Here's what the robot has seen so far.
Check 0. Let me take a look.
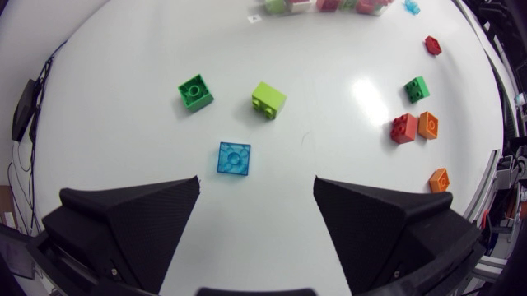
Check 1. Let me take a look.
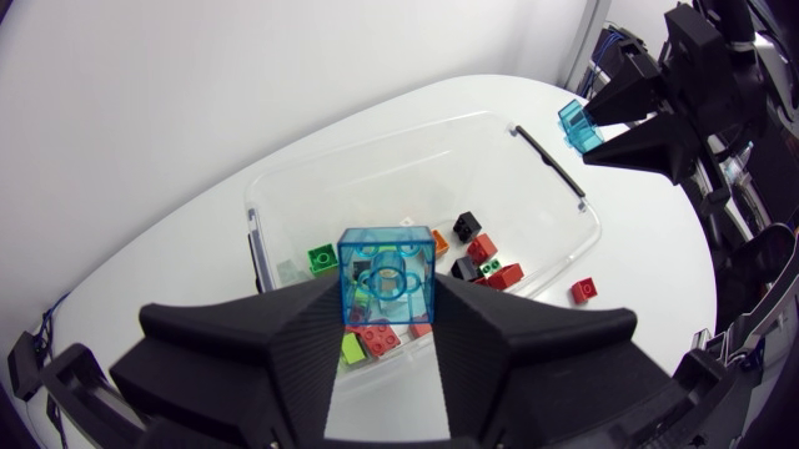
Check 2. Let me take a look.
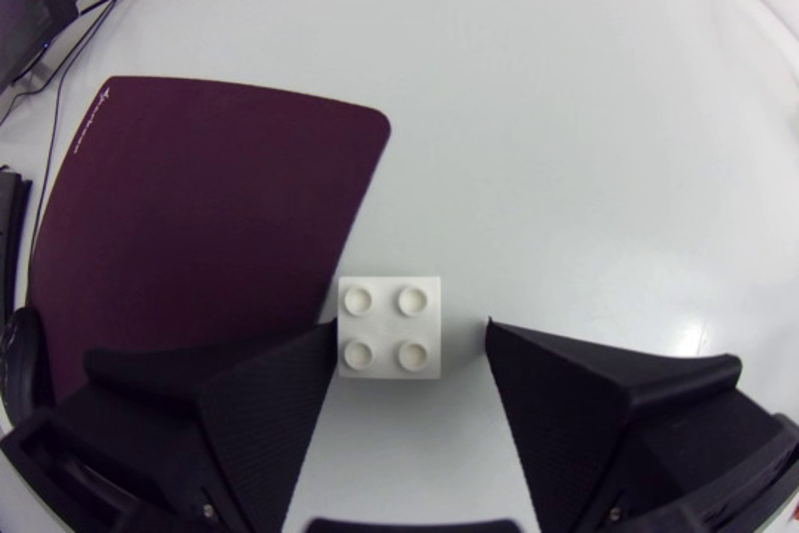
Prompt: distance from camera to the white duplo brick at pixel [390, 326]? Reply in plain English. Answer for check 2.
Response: 9.9 cm, roughly.

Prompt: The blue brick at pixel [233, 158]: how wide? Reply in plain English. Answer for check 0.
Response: I'd put it at 3.1 cm.

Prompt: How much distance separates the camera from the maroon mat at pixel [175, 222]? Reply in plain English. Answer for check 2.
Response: Roughly 12.7 cm.

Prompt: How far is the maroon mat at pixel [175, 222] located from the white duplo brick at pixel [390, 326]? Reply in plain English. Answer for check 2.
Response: Close to 11.1 cm.

